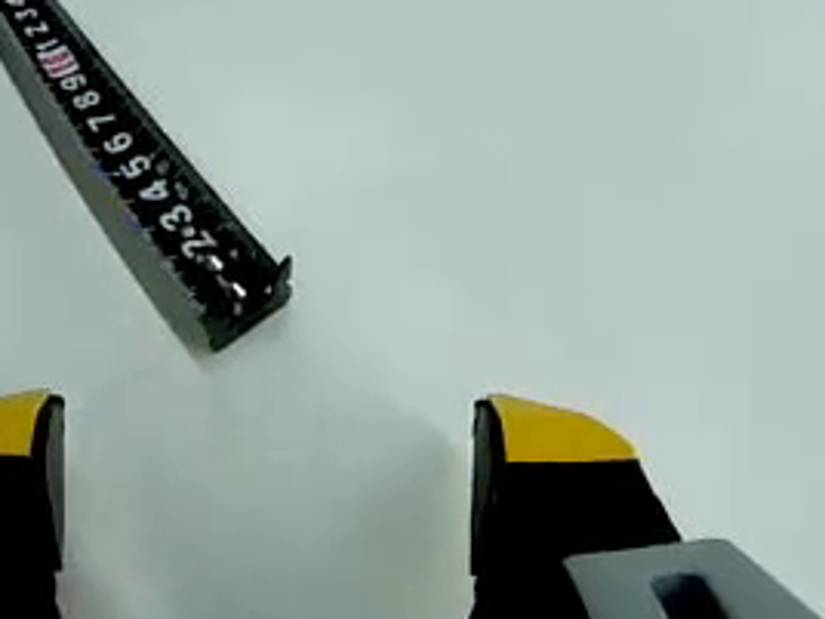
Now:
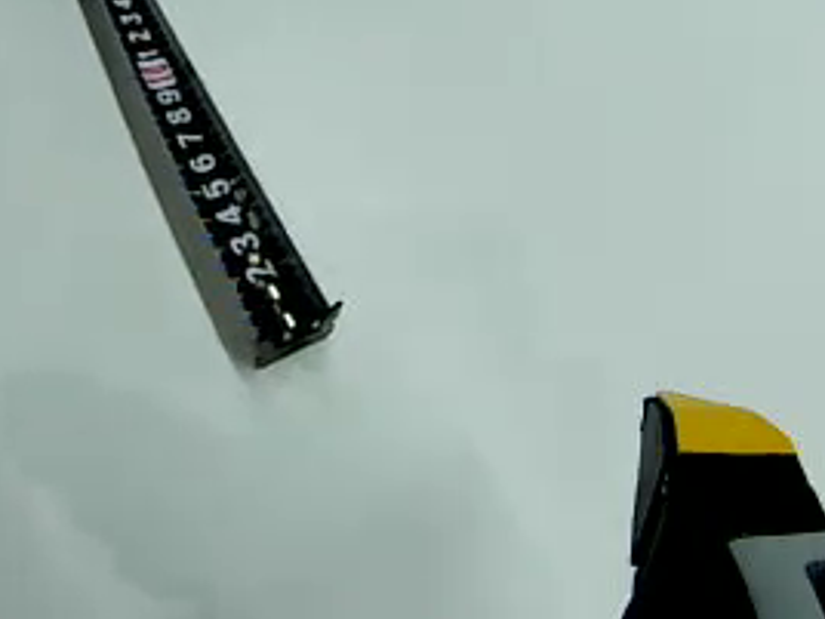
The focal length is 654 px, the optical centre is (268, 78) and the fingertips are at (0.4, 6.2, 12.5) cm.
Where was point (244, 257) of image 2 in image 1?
[178, 232]
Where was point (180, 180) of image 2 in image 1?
[95, 163]
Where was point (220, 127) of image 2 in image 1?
[131, 103]
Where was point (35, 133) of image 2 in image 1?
out of view
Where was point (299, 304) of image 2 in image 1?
[246, 271]
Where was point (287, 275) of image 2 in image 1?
[227, 242]
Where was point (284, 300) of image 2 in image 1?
[229, 269]
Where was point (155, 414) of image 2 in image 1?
[109, 416]
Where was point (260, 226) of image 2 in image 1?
[189, 196]
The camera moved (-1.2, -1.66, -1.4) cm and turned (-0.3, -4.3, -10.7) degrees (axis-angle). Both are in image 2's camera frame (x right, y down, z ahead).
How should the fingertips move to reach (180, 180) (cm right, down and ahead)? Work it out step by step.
In image 1: (95, 163)
Lens distortion: small
Without the rotation = (95, 163) rotated by (0.3, 4.3, 10.7) degrees = (134, 130)
Parallax in y = 130 - 180 = -50 px
Pixels from centre = 130 - 78 = 52 px
Depth = (focal length · move down - pixels from centre · move ahead) / parallax = (654 · (-1.66) - 52 · (-1.4)) / (-50) = (-1085.64 - (-72.8)) / (-50) = -1012.84 / (-50) = 20.3 cm
Right of the camera = (x - centre x) · depth / focal length = (180 - 268) · 20.3 / 654 = -2.7 cm
Down from the camera = (y - centre y) · depth / focal length = (180 - 78) · 20.3 / 654 = 3.2 cm
From the fingertips = (right, down, depth) - fingertips = (-2.7, 3.2, 20.3) - (0.4, 6.2, 12.5) = (-3.1, -3.0, 7.8) cm
If I closed now, would that point be between the fingertips? no
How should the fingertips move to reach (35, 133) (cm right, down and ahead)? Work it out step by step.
In image 1: out of view, so can't triangulate
Depth by eye ≈ 21.8 cm
Right of the camera ≈ -8.2 cm
Down from the camera ≈ 2.0 cm
From the fingertips = (right, down, depth) - fingertips = (-8.2, 2.0, 21.8) - (0.4, 6.2, 12.5) = (-8.6, -4.2, 9.3) cm
If I closed now, would that point be between the fingertips? no
